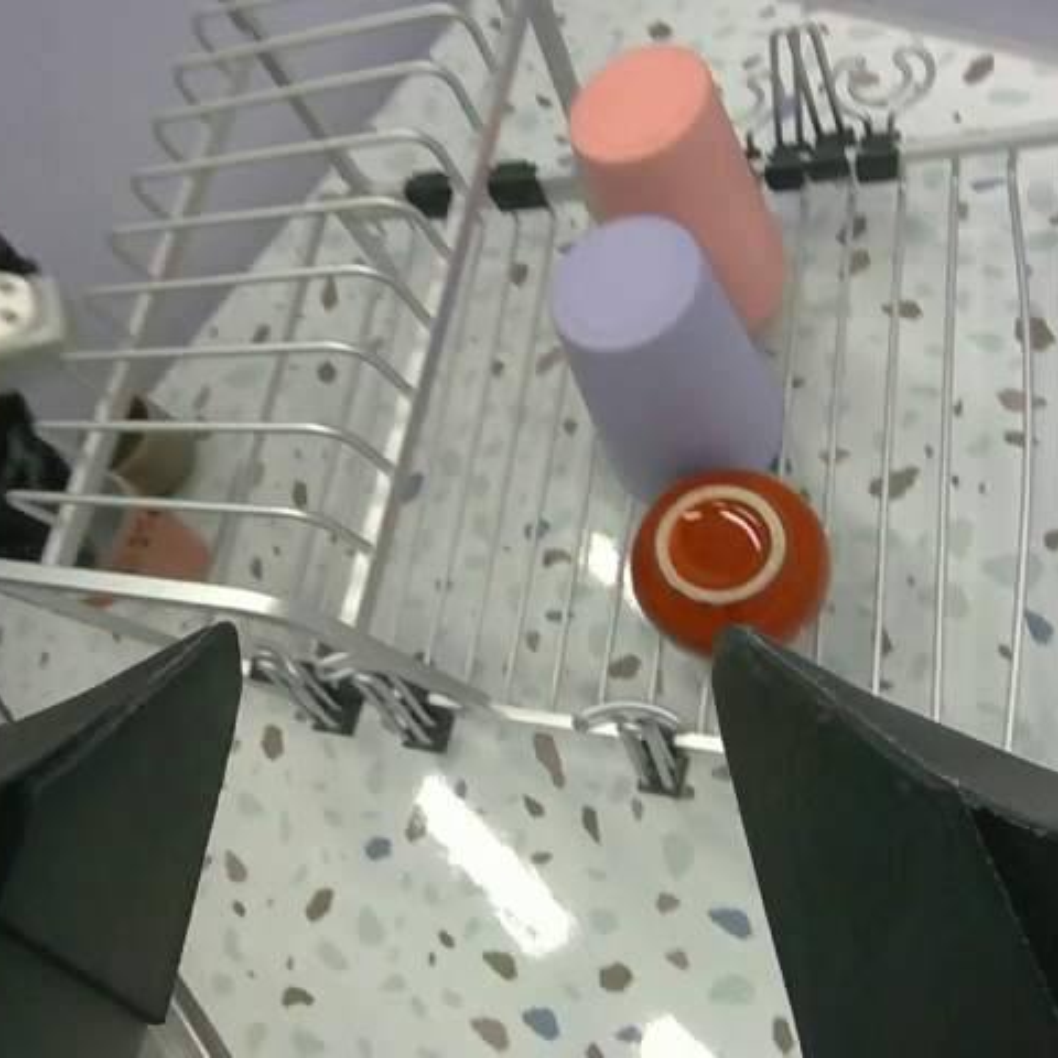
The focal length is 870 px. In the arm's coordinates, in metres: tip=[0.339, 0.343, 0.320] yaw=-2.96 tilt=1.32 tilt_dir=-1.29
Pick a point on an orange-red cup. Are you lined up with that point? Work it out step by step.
Orange-red cup: pixel (730, 552)
Spot straight below the gripper: (726, 825)
Gap right in the picture ≈ 0.027 m
Gap up in the picture ≈ 0.093 m
Picture right, in the arm's axes = (cos(yaw), sin(yaw)) = (cos(-2.96), sin(-2.96)) = (-0.984, -0.181)
Picture up, in the arm's axes = (-sin(yaw), cos(yaw)) = (0.181, -0.984)
Move = gap right × picture right + gap up × picture up = 0.027 × (-0.984, -0.181) + 0.093 × (0.181, -0.984) = (-0.010, -0.096) m
Target = tip + move = (0.339, 0.343) + (-0.010, -0.096) = (0.329, 0.247) m
Length of the move = √((-0.010)² + (-0.096)²) = 0.097 m
Lined up (within 0.02 m)? 0.097 ≥ 0.02, so no
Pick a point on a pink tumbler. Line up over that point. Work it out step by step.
Pink tumbler: pixel (675, 166)
Spot straight below the gripper: (726, 825)
Gap right in the picture ≈ 0.031 m, ignoring height (the point only appears left of the landing spot because of the viewpoint)
Gap up in the picture ≈ 0.235 m
Picture right, in the arm's axes = (cos(yaw), sin(yaw)) = (cos(-2.96), sin(-2.96)) = (-0.984, -0.181)
Picture up, in the arm's axes = (-sin(yaw), cos(yaw)) = (0.181, -0.984)
Move = gap right × picture right + gap up × picture up = 0.031 × (-0.984, -0.181) + 0.235 × (0.181, -0.984) = (0.012, -0.237) m
Target = tip + move = (0.339, 0.343) + (0.012, -0.237) = (0.351, 0.106) m
Length of the move = √(0.012² + (-0.237)²) = 0.237 m
Lined up already (within 0.02 m)? 0.237 ≥ 0.02, so no
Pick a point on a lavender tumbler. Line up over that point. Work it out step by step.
Lavender tumbler: pixel (664, 353)
Spot straight below the gripper: (726, 825)
Gap right in the picture ≈ 0.018 m, ignoring height (the point only appears left of the landing spot because of the viewpoint)
Gap up in the picture ≈ 0.148 m
Picture right, in the arm's axes = (cos(yaw), sin(yaw)) = (cos(-2.96), sin(-2.96)) = (-0.984, -0.181)
Picture up, in the arm's axes = (-sin(yaw), cos(yaw)) = (0.181, -0.984)
Move = gap right × picture right + gap up × picture up = 0.018 × (-0.984, -0.181) + 0.148 × (0.181, -0.984) = (0.009, -0.149) m
Target = tip + move = (0.339, 0.343) + (0.009, -0.149) = (0.348, 0.194) m
Length of the move = √(0.009² + (-0.149)²) = 0.149 m
Lined up already (within 0.02 m)? 0.149 ≥ 0.02, so no
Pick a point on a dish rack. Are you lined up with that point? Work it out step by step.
Dish rack: pixel (91, 591)
Spot straight below the gripper: (726, 825)
Gap right in the picture ≈ -0.158 m
Gap up in the picture ≈ 0.053 m
Picture right, in the arm's axes = (cos(yaw), sin(yaw)) = (cos(-2.96), sin(-2.96)) = (-0.984, -0.181)
Picture up, in the arm's axes = (-sin(yaw), cos(yaw)) = (0.181, -0.984)
Move = gap right × picture right + gap up × picture up = -0.158 × (-0.984, -0.181) + 0.053 × (0.181, -0.984) = (0.165, -0.024) m
Target = tip + move = (0.339, 0.343) + (0.165, -0.024) = (0.504, 0.319) m
Length of the move = √(0.165² + (-0.024)²) = 0.167 m
Lined up (within 0.02 m)? 0.167 ≥ 0.02, so no
